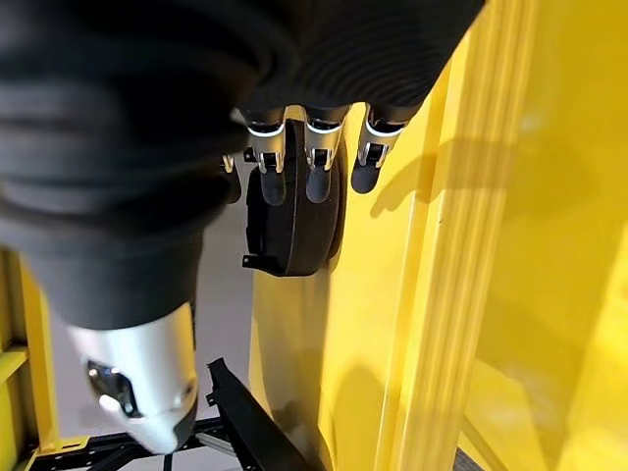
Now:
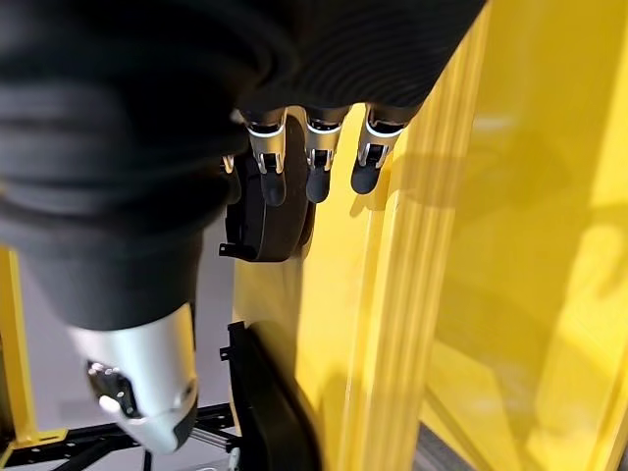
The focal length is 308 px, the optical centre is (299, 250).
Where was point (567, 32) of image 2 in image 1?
[597, 39]
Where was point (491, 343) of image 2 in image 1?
[520, 356]
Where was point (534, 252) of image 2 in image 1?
[566, 262]
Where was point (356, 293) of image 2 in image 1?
[393, 305]
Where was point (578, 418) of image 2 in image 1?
[614, 435]
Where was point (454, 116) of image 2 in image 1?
[499, 124]
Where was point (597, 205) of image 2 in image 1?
out of view
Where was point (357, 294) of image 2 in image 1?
[394, 306]
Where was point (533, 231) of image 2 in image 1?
[565, 240]
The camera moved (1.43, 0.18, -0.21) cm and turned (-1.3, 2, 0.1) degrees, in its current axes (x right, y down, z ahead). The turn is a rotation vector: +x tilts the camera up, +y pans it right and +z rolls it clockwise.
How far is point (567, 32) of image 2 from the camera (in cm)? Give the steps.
In image 1: (597, 39)
Lens distortion: too large to triangulate
Depth by eye ≈ 29.2 cm
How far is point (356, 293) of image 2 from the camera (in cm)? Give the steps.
In image 1: (393, 305)
Lens distortion: small
Corrected for the turn = (393, 305) rotated by (1.3, -2, -0.1) degrees = (381, 297)
Parallax in x = 381 − 356 = 25 px
Pixels from centre = 381 − 299 = 82 px
Depth = (focal length × move right − pixels from centre × move ahead) ÷ parallax = (308 × 1.43 − 82 × (-0.21)) ÷ 25 = (440.44 − (-17.22)) ÷ 25 = 457.66 ÷ 25 = 18.3 cm
